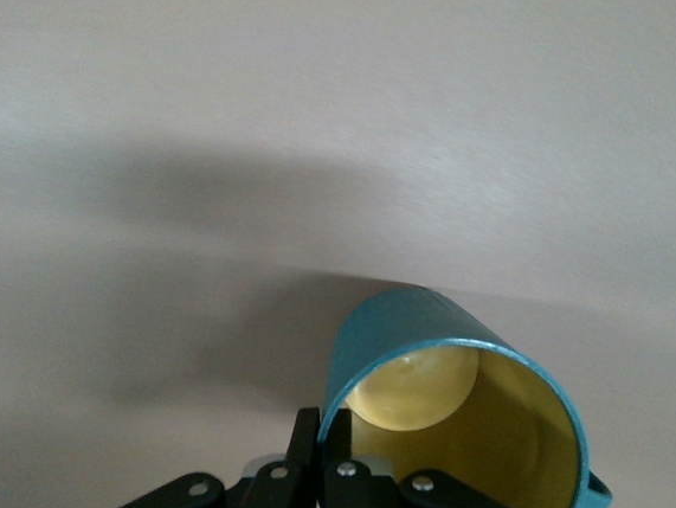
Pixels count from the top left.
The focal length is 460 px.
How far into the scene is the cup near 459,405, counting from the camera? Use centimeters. About 22 cm from the camera.
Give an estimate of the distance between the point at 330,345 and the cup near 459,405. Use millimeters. ~72 mm
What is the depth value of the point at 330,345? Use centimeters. 24 cm, roughly.
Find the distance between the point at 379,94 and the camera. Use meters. The depth is 0.22 m.
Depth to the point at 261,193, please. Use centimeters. 22 cm.
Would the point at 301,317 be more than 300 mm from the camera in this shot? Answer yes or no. No.
